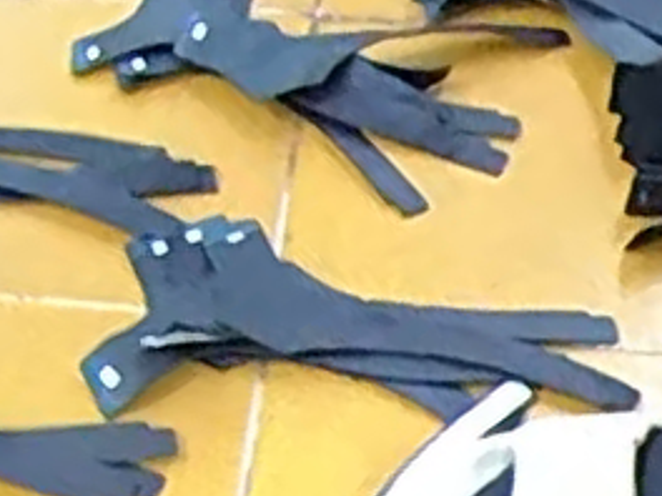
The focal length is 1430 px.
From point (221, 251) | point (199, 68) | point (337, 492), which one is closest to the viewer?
point (337, 492)

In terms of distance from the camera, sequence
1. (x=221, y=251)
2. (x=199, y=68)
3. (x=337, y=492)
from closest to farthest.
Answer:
(x=337, y=492)
(x=221, y=251)
(x=199, y=68)

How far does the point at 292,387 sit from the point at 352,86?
0.557 ft

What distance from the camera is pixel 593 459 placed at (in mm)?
562

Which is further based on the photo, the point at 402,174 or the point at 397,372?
the point at 402,174

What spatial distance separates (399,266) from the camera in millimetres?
626

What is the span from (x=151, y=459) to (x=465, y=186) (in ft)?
0.658

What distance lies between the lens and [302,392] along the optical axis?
1.866 ft

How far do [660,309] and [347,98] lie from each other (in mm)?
175

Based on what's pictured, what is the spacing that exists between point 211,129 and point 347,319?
127mm

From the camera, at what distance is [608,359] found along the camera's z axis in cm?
58.5

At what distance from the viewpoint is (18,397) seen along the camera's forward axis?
1.838 feet

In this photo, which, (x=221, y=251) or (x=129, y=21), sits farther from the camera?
(x=129, y=21)

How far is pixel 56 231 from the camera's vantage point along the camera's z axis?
0.622m

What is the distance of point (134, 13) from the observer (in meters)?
0.732

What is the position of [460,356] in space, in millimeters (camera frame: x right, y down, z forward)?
(53, 44, 580)

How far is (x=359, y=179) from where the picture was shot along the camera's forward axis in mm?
647

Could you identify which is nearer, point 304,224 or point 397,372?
point 397,372

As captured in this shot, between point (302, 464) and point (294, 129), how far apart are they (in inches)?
7.12

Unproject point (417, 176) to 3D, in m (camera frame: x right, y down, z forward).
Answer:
(0.040, -0.033, 0.654)

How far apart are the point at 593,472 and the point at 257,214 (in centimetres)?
18.7

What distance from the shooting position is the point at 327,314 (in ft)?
1.933

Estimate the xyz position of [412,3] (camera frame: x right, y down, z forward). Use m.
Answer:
(0.041, -0.124, 0.732)
